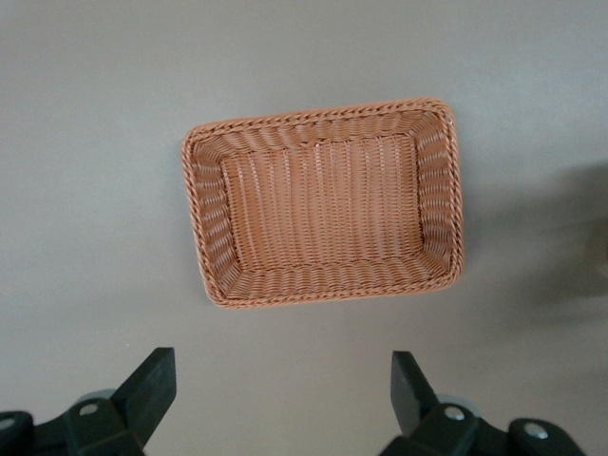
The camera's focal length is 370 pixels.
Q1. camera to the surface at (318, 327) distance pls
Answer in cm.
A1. 56.9

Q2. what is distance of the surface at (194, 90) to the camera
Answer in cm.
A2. 51.3

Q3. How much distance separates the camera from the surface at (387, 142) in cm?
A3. 51.0

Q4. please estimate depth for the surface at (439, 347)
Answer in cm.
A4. 56.8

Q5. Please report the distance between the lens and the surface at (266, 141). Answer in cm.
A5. 49.6

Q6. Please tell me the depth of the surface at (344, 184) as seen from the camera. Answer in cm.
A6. 52.5

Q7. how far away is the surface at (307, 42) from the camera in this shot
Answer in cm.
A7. 49.8

